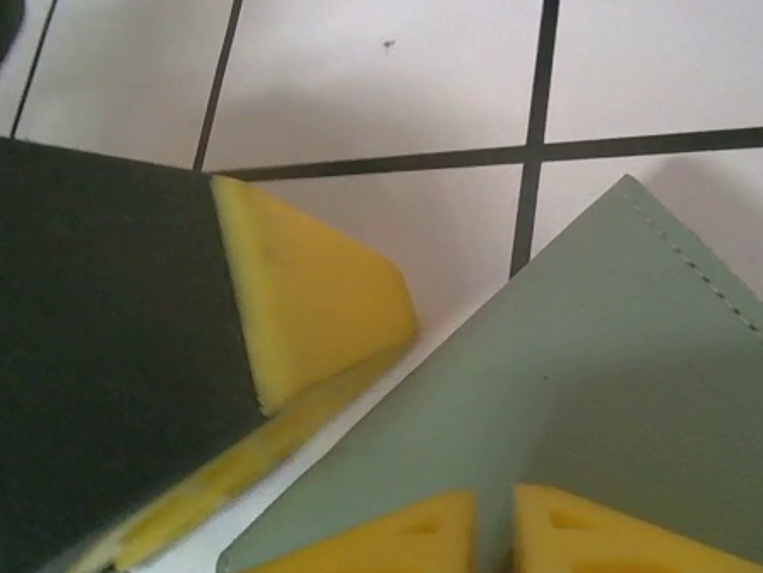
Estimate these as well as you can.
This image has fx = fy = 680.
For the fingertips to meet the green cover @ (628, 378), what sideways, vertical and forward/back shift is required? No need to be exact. 2 cm to the right; 2 cm up; 1 cm forward
